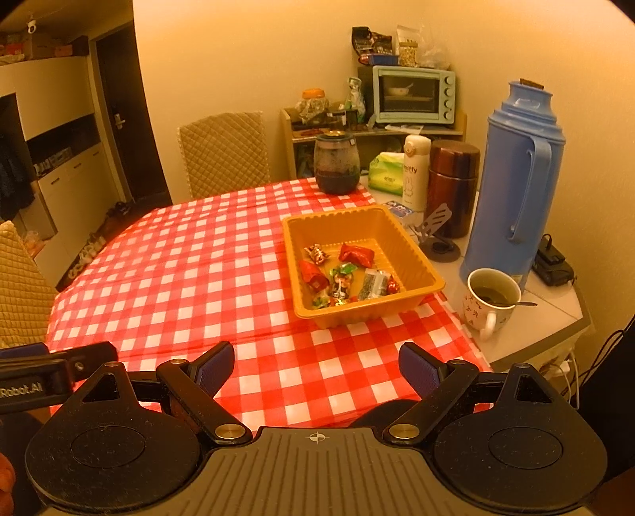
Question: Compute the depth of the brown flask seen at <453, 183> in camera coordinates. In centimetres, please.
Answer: 53.9 centimetres

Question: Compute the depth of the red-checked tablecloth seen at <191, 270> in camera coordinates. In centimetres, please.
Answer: 58.7 centimetres

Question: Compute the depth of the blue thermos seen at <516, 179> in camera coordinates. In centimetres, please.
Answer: 32.3 centimetres

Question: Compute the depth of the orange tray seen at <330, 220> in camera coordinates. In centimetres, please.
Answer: 59.2 centimetres

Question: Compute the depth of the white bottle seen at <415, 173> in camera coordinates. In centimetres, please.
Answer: 64.6 centimetres

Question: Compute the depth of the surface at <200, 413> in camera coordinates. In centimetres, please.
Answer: 6.3 centimetres

